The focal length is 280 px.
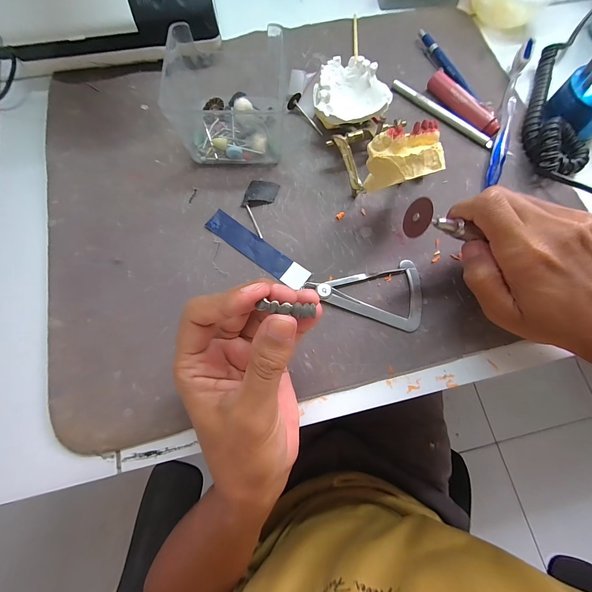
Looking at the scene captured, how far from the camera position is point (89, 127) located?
0.897 feet

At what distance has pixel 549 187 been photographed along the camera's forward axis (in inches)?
10.57

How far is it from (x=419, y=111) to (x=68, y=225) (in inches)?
14.15

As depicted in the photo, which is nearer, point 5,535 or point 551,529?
point 5,535

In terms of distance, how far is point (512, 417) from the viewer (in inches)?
32.66

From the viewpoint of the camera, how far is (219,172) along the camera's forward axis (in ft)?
0.873

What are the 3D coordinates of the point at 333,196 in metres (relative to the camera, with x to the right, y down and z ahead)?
(0.035, -0.093, 0.260)

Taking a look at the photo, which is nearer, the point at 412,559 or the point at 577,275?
the point at 577,275

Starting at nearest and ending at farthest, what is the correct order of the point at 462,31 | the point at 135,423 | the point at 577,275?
the point at 577,275 < the point at 135,423 < the point at 462,31

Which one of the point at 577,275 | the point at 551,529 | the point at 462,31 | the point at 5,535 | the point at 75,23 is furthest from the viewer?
the point at 551,529

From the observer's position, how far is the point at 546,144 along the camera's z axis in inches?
9.97

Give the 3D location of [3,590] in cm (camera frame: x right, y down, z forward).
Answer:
(-39.0, 39.3, 36.9)

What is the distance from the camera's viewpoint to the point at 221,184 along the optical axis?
26.3cm

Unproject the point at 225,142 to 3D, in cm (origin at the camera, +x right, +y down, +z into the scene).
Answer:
(-6.4, -13.9, 25.1)

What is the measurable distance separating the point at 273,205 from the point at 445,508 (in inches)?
19.07

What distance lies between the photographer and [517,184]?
0.267 meters

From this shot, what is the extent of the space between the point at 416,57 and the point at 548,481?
1075 millimetres

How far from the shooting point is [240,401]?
14.2 centimetres

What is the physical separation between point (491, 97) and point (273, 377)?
36.8cm

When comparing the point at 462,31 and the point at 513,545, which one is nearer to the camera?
the point at 462,31

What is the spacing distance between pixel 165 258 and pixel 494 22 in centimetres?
45.9

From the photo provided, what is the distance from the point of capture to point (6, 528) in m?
0.390

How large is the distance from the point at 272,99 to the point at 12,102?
267 millimetres
